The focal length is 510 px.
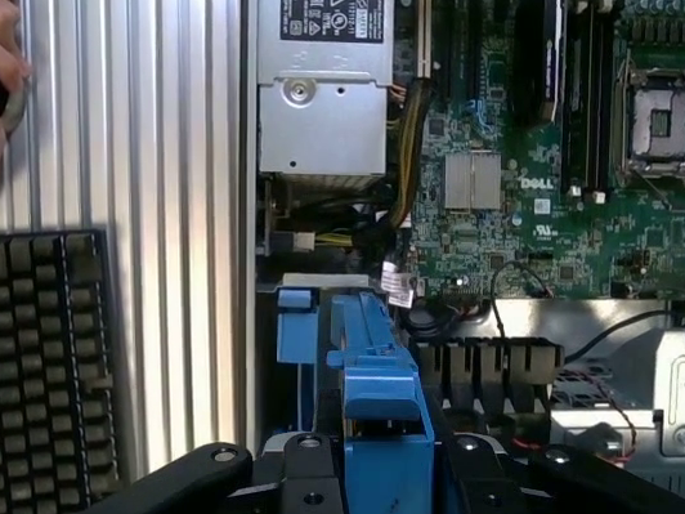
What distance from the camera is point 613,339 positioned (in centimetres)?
42.6

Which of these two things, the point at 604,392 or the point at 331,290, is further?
the point at 604,392

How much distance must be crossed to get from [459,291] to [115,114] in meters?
0.315

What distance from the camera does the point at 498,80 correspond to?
401mm

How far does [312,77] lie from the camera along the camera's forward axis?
0.807ft

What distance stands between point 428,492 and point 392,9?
0.720 feet

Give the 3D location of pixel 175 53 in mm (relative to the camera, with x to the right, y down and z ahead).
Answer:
(-137, -167, 409)

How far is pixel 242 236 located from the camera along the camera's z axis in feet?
0.814

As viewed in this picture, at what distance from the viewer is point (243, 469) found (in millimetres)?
99

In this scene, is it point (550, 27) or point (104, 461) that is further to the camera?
point (104, 461)

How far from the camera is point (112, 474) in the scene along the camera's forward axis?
1.315ft

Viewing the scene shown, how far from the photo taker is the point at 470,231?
0.407 meters

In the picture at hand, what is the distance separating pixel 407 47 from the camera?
39.2cm

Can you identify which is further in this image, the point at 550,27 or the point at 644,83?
the point at 644,83

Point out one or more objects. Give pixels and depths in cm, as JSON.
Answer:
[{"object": "disk", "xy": [380, 406], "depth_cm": 12.0}, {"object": "keyboard", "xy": [31, 362], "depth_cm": 38.2}]

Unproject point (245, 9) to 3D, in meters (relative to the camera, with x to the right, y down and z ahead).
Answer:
(-0.047, -0.120, 0.243)

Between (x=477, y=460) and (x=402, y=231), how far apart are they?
10.17 inches

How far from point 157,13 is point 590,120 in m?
0.355
